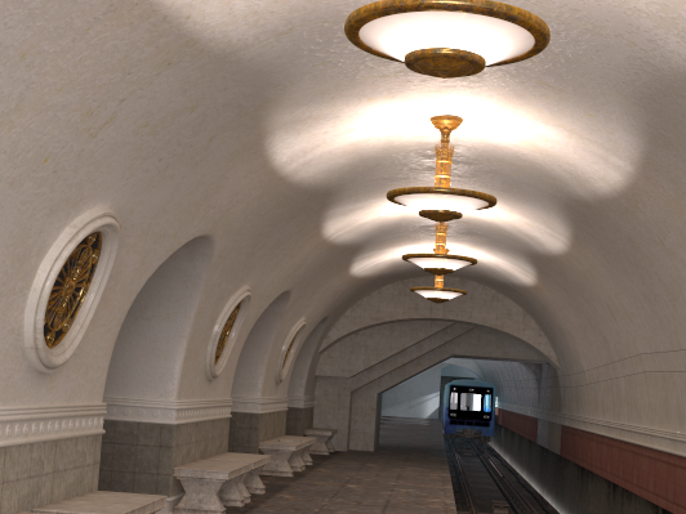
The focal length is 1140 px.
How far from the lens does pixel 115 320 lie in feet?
31.1

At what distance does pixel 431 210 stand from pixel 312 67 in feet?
7.62

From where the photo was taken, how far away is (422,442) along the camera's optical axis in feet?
109

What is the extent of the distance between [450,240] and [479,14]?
1364 centimetres

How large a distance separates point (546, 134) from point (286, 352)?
34.1 feet

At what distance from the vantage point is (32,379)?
7853 millimetres

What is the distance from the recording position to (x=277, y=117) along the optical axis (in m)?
9.27

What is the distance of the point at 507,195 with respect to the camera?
13.8 m

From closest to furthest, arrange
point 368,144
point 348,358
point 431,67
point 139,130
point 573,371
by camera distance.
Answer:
1. point 431,67
2. point 139,130
3. point 368,144
4. point 573,371
5. point 348,358

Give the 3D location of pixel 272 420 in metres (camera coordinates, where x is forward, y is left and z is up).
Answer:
(19.65, 1.21, -2.83)

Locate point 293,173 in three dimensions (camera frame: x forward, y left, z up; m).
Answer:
(11.25, 0.48, 0.82)

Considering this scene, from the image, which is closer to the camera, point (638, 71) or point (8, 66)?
point (8, 66)

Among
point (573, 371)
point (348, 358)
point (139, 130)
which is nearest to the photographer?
point (139, 130)

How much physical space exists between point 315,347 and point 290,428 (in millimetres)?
1810

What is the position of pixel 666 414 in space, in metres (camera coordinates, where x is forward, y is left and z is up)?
(13.69, -3.91, -1.90)

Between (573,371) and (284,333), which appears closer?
(284,333)

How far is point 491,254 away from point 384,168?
719 centimetres

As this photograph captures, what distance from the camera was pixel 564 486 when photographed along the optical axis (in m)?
24.6

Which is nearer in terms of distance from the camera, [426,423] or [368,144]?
[368,144]

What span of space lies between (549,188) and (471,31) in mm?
7275

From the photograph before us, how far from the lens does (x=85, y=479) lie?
918 cm

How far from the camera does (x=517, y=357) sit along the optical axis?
26862 mm

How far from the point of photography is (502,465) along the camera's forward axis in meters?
41.2
